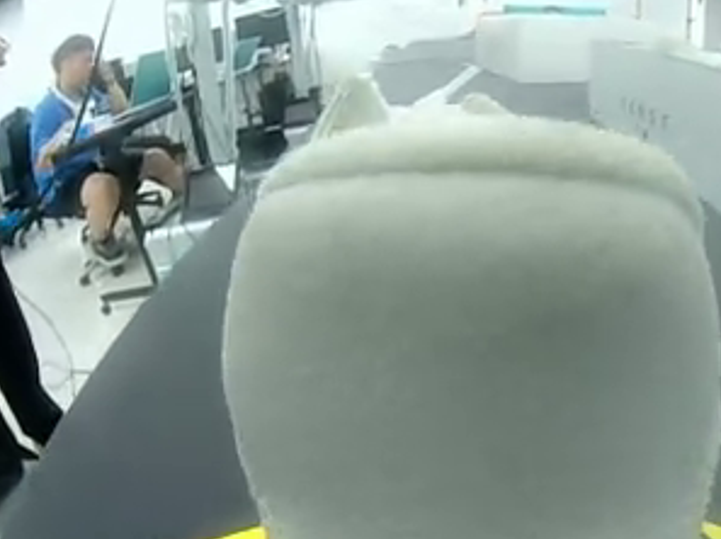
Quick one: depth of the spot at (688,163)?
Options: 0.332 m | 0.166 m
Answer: 0.332 m
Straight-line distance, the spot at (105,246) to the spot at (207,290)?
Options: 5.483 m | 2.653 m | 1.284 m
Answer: 2.653 m
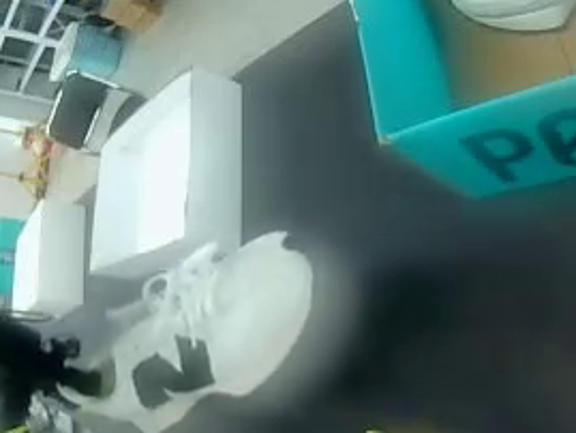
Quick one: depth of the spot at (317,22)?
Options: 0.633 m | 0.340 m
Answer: 0.633 m
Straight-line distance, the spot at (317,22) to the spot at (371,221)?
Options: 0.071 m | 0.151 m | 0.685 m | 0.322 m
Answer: 0.322 m
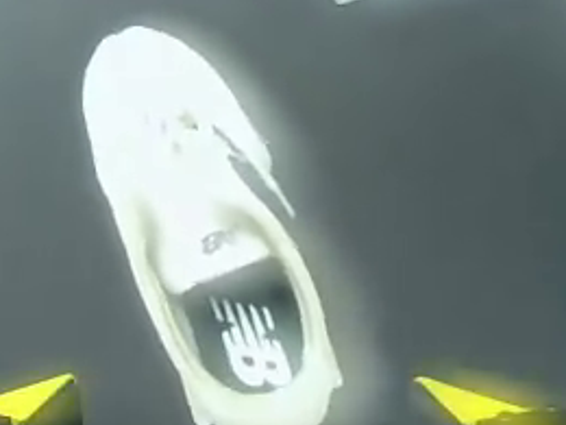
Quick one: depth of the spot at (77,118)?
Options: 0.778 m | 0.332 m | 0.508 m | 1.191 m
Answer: 0.332 m
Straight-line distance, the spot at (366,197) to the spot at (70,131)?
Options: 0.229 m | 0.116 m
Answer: 0.229 m
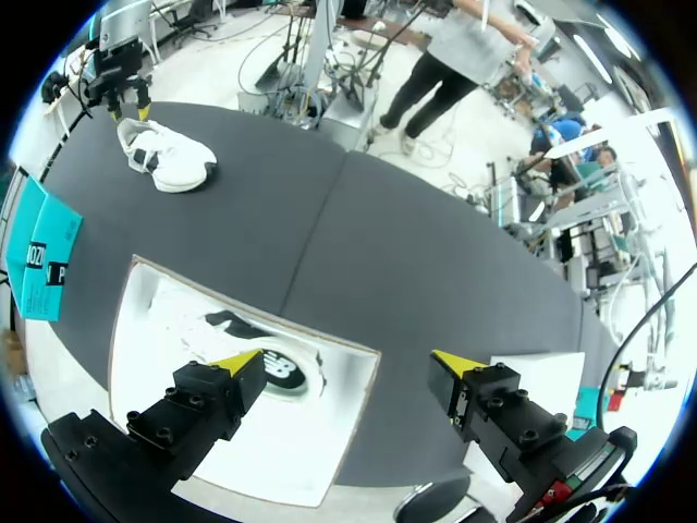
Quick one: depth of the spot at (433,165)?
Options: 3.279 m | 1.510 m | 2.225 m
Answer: 1.510 m
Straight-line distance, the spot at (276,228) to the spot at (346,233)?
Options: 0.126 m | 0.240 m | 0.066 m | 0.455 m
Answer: 0.126 m
